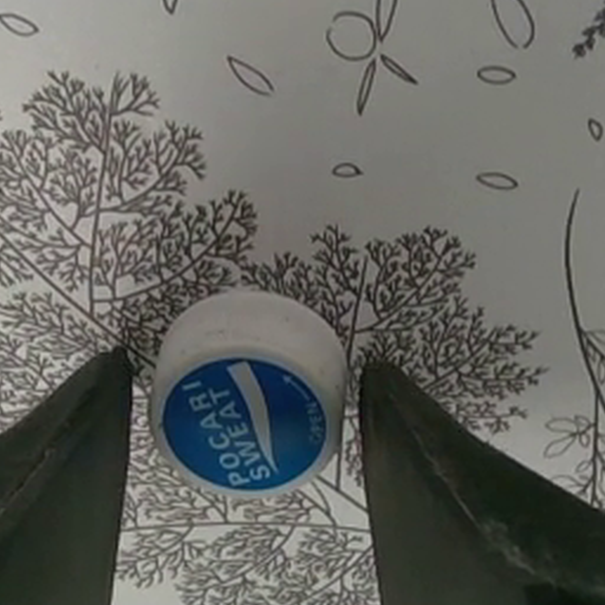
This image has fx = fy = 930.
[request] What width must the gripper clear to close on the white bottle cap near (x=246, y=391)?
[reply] ~29 mm.
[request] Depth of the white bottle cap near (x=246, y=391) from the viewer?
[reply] ~136 mm.
